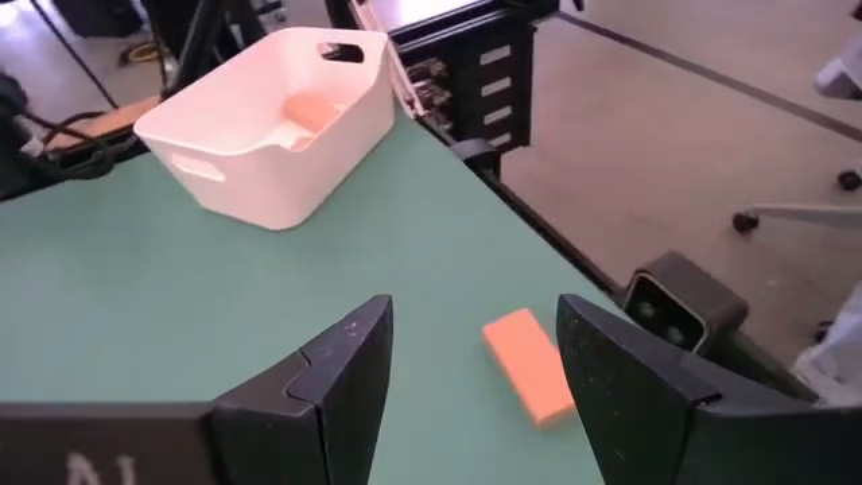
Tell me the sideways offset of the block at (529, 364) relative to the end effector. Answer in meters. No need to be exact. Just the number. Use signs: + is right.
0.04
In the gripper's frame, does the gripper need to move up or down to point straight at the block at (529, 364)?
down
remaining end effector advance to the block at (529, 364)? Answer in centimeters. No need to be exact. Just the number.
10
